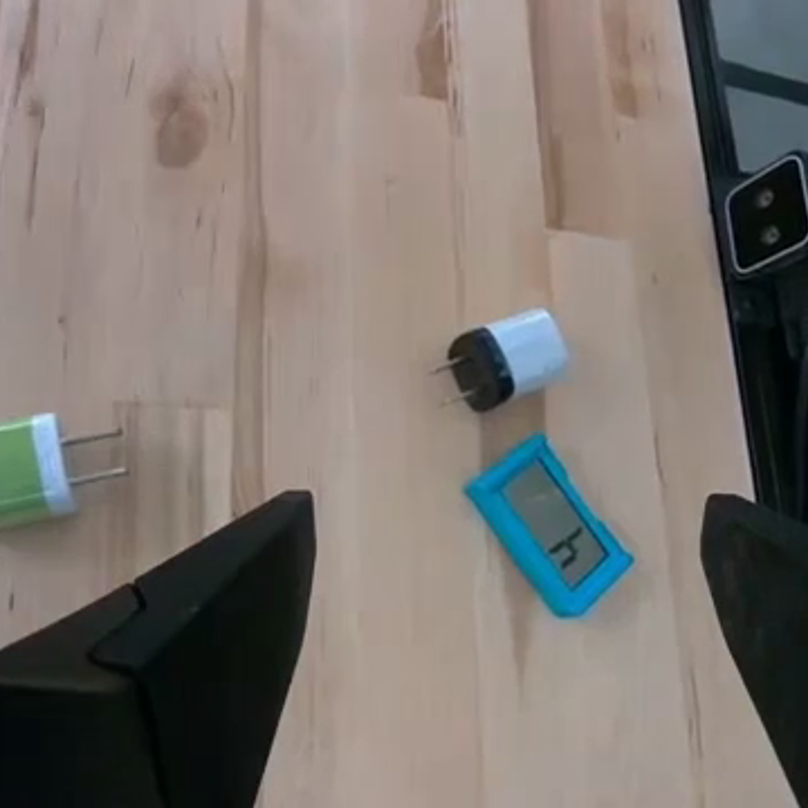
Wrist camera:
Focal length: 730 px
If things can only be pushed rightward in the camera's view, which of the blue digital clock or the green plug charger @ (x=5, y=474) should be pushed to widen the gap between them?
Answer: the blue digital clock
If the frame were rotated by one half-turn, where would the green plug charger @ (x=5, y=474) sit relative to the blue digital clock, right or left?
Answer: right
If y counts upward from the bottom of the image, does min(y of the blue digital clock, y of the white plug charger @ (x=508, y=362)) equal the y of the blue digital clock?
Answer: yes
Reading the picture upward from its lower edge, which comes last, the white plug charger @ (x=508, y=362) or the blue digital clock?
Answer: the white plug charger
